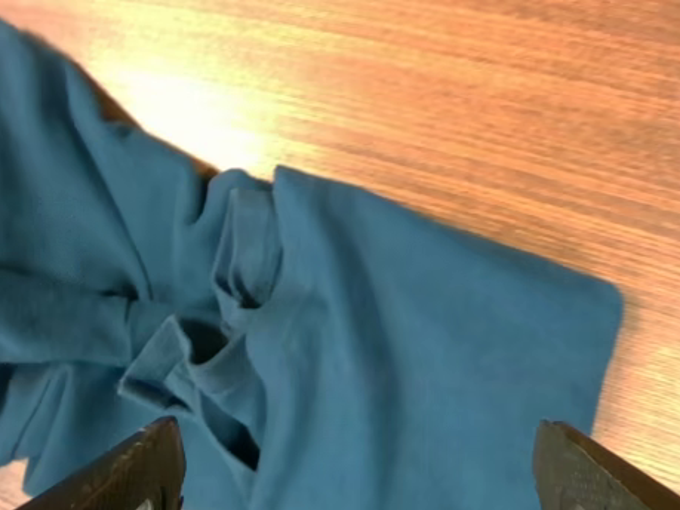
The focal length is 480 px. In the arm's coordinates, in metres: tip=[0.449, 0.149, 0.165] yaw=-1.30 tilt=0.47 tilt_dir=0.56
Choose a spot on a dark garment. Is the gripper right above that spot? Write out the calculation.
Dark garment: at (359, 346)
Going straight down, the gripper lands at: (414, 337)
Offset right in the image: about -0.028 m
Offset up in the image: about -0.005 m
Image right, in the arm's axes = (cos(yaw), sin(yaw)) = (cos(-1.30), sin(-1.30)) = (0.267, -0.964)
Image up, in the arm's axes = (-sin(yaw), cos(yaw)) = (0.964, 0.267)
Move = offset right * image right + offset up * image up = -0.028 * (0.267, -0.964) + (-0.005) * (0.964, 0.267) = (-0.012, 0.026) m
Goal = tip + move = (0.449, 0.149) + (-0.012, 0.026) = (0.437, 0.175) m
Length of the move = sqrt((-0.012)^2 + 0.026^2) = 0.029 m
Lined up (within 0.02 m)? 0.029 >= 0.02, so no
